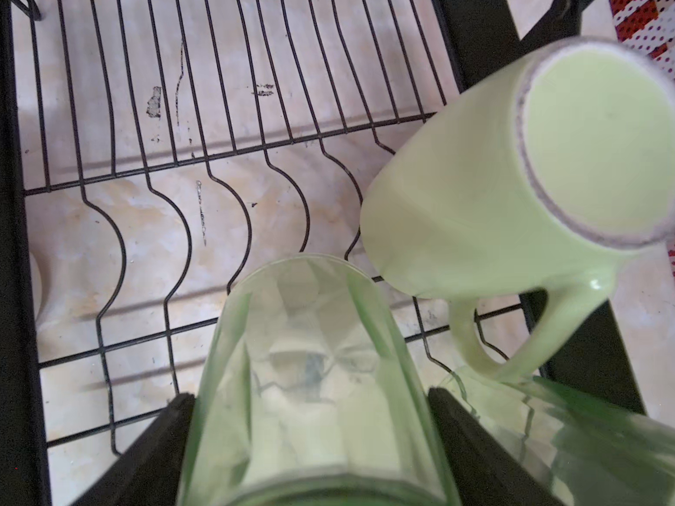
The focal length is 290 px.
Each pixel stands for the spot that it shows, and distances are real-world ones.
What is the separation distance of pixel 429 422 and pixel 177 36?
0.827 feet

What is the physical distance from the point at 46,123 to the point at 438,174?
0.782 feet

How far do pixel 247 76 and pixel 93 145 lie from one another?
10.9 cm

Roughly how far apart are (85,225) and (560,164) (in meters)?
0.233

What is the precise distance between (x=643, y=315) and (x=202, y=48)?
36.8cm

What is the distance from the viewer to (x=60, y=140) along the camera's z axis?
0.170 m

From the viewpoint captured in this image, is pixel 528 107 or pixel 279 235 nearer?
pixel 528 107

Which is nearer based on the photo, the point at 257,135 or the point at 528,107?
the point at 528,107

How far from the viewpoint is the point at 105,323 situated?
163mm

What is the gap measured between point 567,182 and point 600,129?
19 millimetres

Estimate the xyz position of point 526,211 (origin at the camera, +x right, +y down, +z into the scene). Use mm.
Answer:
(54, -11, 91)

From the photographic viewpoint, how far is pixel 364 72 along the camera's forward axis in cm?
21.2

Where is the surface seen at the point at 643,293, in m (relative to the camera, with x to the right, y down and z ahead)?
(0.228, 0.029, 0.244)

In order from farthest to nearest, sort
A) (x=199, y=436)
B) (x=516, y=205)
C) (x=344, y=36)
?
(x=344, y=36)
(x=516, y=205)
(x=199, y=436)

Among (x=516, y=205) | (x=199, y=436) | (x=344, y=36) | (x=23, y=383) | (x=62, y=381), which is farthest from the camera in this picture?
(x=344, y=36)

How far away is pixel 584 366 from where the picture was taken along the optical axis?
171mm

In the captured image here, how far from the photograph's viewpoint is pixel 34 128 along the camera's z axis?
0.168 metres

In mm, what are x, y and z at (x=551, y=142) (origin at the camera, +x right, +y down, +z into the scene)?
(59, -29, 87)

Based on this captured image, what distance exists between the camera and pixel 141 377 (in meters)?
0.164

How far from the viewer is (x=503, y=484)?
0.192 feet

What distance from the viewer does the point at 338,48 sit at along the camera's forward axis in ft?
0.691

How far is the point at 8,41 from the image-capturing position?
0.144m

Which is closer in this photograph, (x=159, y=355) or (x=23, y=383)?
(x=23, y=383)
